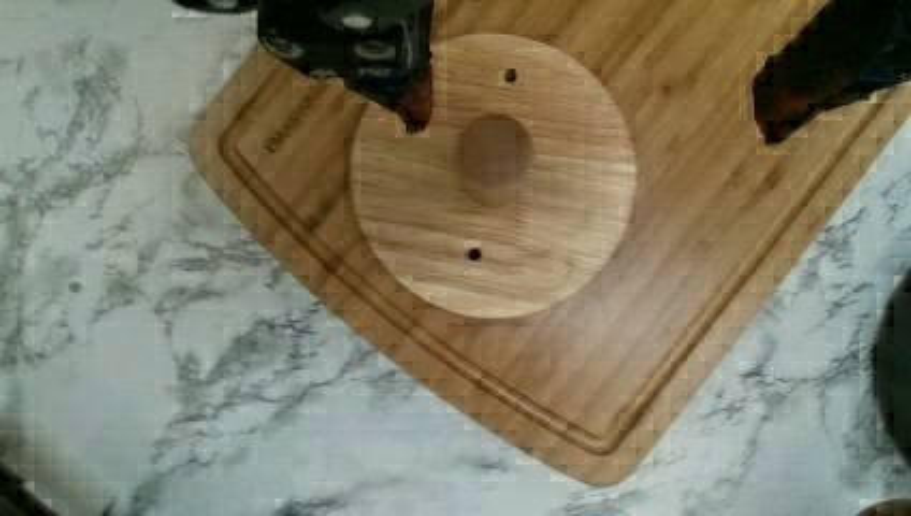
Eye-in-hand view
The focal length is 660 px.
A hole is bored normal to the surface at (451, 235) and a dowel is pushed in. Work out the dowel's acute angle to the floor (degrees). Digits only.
88
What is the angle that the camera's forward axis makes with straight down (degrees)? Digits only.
2
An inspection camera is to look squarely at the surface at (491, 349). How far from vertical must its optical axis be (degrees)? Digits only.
2
